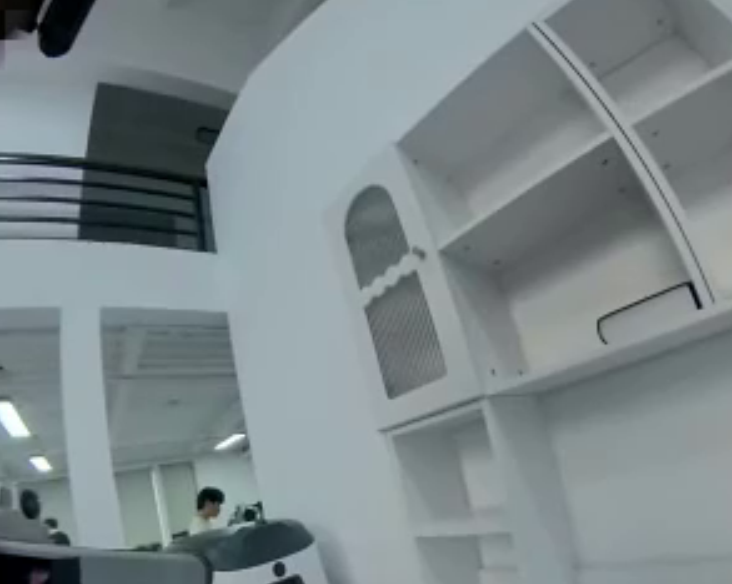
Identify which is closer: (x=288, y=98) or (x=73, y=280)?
(x=73, y=280)

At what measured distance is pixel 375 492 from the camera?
119.7 cm

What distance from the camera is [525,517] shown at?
0.607 m

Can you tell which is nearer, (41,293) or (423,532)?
(423,532)

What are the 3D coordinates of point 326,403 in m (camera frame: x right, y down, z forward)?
(-0.160, 0.444, 1.477)

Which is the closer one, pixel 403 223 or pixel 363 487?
pixel 403 223

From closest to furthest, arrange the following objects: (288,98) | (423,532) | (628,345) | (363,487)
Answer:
(628,345) → (423,532) → (363,487) → (288,98)

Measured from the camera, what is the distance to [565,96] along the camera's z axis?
0.915m

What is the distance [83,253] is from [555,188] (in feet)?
7.159

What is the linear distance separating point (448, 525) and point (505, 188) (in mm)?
864

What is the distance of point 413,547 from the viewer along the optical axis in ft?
2.413

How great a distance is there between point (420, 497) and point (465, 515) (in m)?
0.186

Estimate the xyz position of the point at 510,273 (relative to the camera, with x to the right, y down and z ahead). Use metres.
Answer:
(0.363, -0.058, 0.962)

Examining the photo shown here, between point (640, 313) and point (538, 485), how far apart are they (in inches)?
15.70

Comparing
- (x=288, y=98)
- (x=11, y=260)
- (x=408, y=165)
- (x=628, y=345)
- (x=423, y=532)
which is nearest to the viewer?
(x=628, y=345)

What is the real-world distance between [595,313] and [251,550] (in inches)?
49.16

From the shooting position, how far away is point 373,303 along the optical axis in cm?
94.6

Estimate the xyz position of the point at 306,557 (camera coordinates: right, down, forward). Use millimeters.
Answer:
(-211, 964, 1138)

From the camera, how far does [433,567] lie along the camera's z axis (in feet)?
2.408

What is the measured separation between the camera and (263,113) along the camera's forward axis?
2.314 m

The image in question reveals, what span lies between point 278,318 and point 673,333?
5.249 feet

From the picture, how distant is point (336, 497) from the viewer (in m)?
1.334

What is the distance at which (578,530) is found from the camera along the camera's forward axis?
68.9cm
